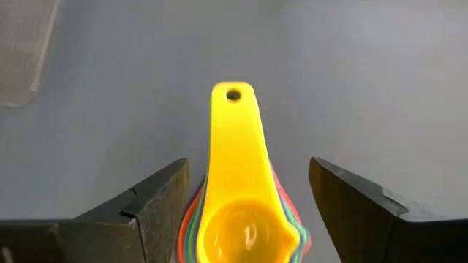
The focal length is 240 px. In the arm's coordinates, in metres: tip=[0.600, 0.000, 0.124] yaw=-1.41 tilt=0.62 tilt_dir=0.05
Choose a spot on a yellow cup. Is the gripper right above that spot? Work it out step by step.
Yellow cup: pixel (238, 182)
Where the gripper would land: (255, 172)
Gap right in the picture: about -0.010 m
Gap up in the picture: about -0.005 m
Picture right, in the arm's axes = (cos(yaw), sin(yaw)) = (cos(-1.41), sin(-1.41)) = (0.160, -0.987)
Picture up, in the arm's axes = (-sin(yaw), cos(yaw)) = (0.987, 0.160)
Move = gap right * picture right + gap up * picture up = -0.010 * (0.160, -0.987) + (-0.005) * (0.987, 0.160) = (-0.007, 0.009) m
Goal = tip + move = (0.600, 0.000) + (-0.007, 0.009) = (0.593, 0.009) m
Length of the move = sqrt((-0.007)^2 + 0.009^2) = 0.011 m
Lined up (within 0.02 m)? 0.011 < 0.02, so yes
